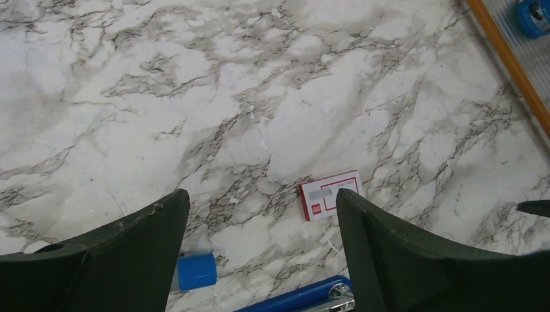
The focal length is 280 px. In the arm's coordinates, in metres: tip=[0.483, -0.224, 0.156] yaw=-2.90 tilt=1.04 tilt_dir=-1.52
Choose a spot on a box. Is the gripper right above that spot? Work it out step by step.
Box: at (320, 190)
Going straight down, the gripper lands at: (228, 196)
Error right in the picture ≈ 0.094 m
Error up in the picture ≈ 0.007 m
Picture right, in the arm's axes = (cos(yaw), sin(yaw)) = (cos(-2.90), sin(-2.90)) = (-0.971, -0.239)
Picture up, in the arm's axes = (-sin(yaw), cos(yaw)) = (0.239, -0.971)
Move = error right × picture right + error up × picture up = 0.094 × (-0.971, -0.239) + 0.007 × (0.239, -0.971) = (-0.090, -0.029) m
Target = tip + move = (0.483, -0.224) + (-0.090, -0.029) = (0.393, -0.253) m
Distance to move = √((-0.090)² + (-0.029)²) = 0.095 m
Lined up (within 0.02 m)? 0.095 ≥ 0.02, so no
